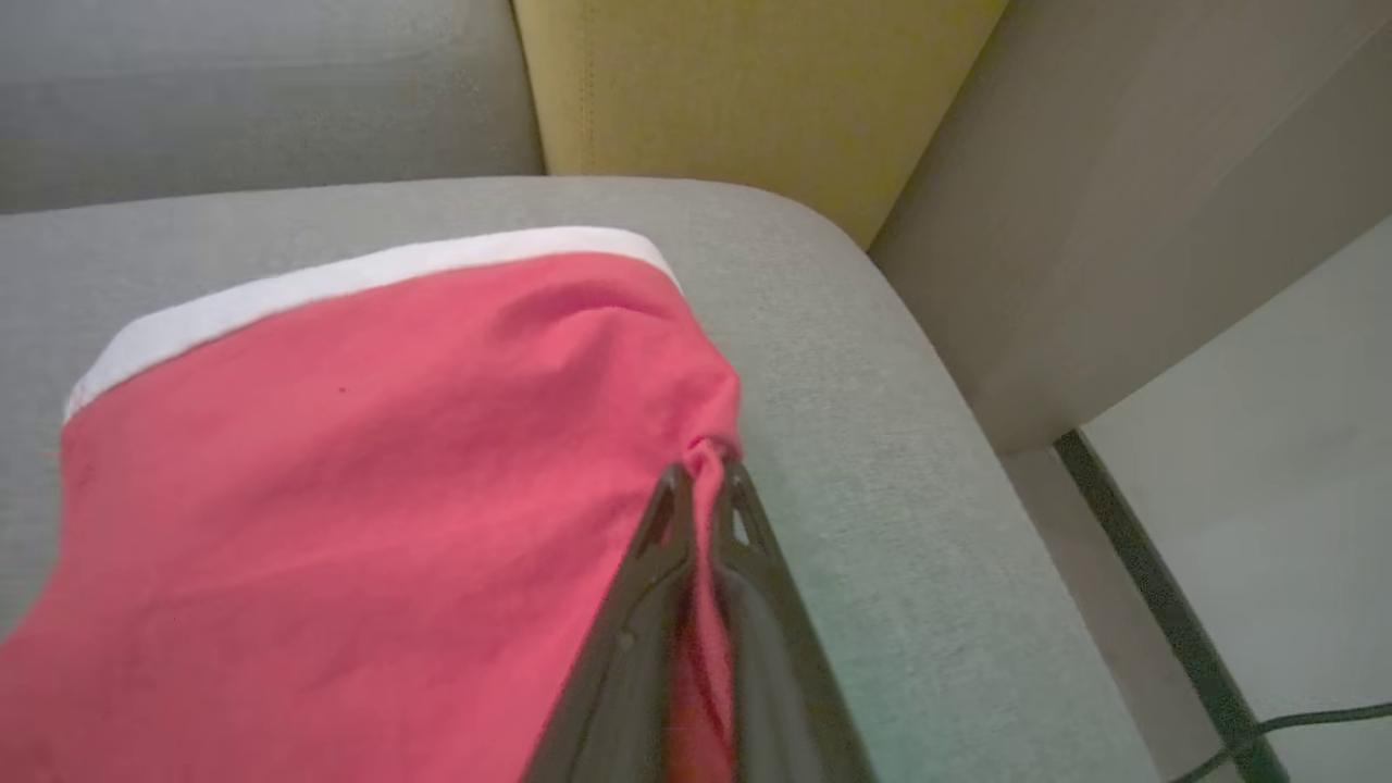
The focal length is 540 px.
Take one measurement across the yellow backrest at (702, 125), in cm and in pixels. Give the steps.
Actual size ≈ 29.9 cm
Endpoints: (538, 125), (939, 125)
Size in pixels = 939 - 538 = 401 px
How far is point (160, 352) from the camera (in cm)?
18.3
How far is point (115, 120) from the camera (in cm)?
29.9
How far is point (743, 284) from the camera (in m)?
0.246
